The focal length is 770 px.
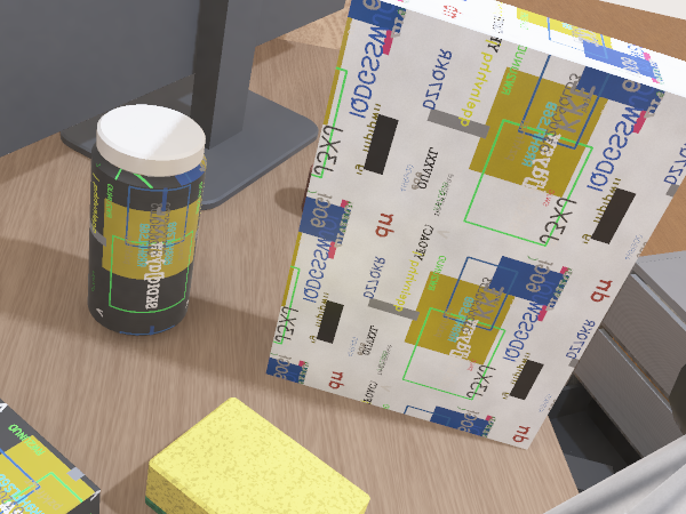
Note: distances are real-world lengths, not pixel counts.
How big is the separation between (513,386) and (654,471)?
0.304 meters

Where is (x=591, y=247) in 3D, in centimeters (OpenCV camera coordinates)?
(14.4, -0.6, 43.6)

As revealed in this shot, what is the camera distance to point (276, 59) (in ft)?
3.143

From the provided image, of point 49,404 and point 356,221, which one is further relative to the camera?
point 49,404

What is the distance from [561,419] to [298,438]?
1133 millimetres

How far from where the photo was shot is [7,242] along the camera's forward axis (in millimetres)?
598

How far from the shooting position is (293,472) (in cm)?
44.1

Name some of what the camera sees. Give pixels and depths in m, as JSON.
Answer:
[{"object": "sponge", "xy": [252, 489], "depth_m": 0.426}, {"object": "box", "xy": [477, 205], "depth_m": 0.435}, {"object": "jar", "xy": [144, 217], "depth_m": 0.481}, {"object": "monitor", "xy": [125, 53], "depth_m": 0.613}]

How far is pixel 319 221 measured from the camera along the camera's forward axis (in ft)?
1.519

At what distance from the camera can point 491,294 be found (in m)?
0.469

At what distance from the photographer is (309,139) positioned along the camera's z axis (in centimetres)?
80.5

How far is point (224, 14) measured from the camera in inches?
26.13

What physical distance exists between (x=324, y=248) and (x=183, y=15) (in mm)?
295

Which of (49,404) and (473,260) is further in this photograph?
(49,404)

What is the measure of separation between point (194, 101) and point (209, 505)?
42.1 cm

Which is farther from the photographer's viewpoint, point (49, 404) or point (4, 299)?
point (4, 299)

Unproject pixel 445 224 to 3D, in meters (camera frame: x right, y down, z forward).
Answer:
(0.060, -0.019, 0.447)

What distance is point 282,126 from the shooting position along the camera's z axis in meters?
0.812
